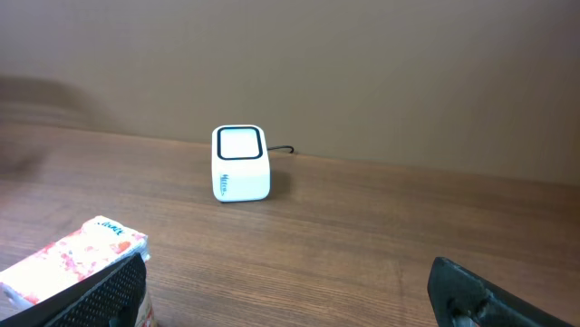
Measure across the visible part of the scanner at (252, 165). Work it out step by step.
True size ≈ 13.3 cm
Edge pixels: (252, 124), (252, 200)
Size in pixels = 200 − 124 = 76 px
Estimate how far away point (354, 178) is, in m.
0.55
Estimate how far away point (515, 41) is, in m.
0.47
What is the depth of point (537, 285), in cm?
33.1
